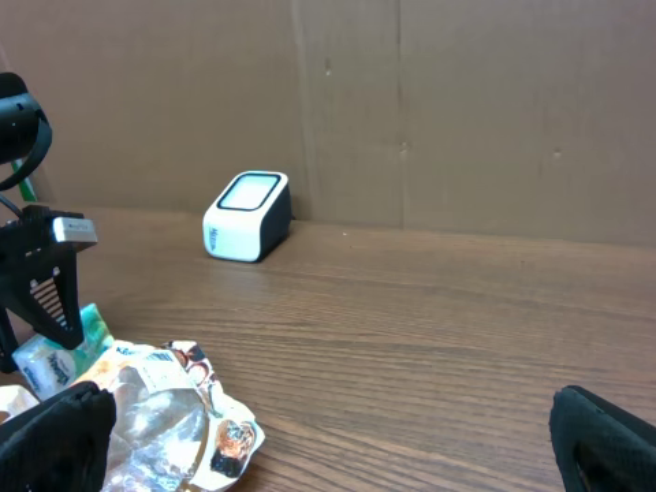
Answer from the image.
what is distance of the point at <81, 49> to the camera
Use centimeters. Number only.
76.7
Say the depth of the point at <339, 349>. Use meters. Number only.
0.411
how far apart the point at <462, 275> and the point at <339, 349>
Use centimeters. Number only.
19.0
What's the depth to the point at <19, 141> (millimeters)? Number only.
353
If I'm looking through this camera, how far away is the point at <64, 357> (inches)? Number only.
13.5
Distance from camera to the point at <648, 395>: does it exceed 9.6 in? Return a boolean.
True
